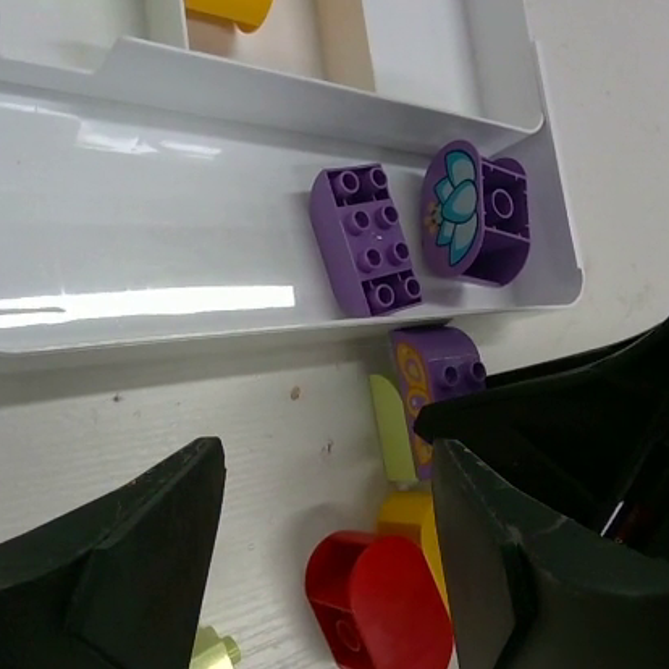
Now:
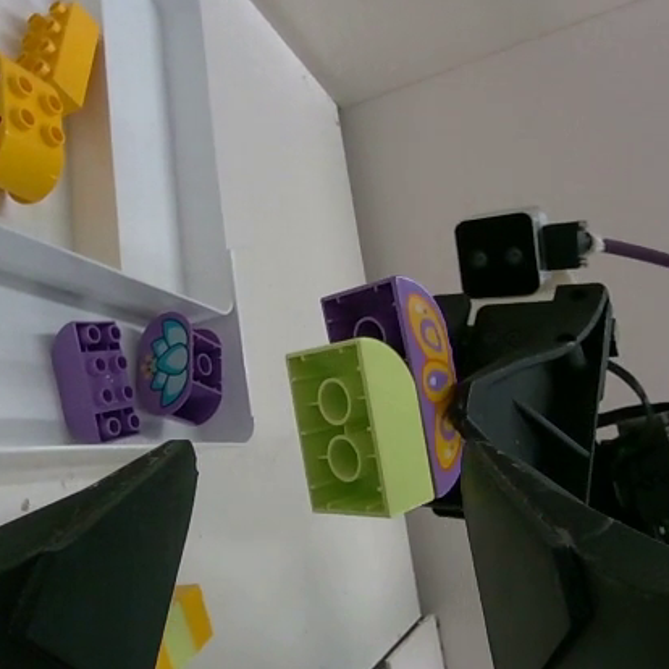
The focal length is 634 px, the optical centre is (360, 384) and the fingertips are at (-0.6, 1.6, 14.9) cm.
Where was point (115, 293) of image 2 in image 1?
[375, 126]
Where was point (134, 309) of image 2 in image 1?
[407, 145]
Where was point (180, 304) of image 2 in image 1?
[469, 128]
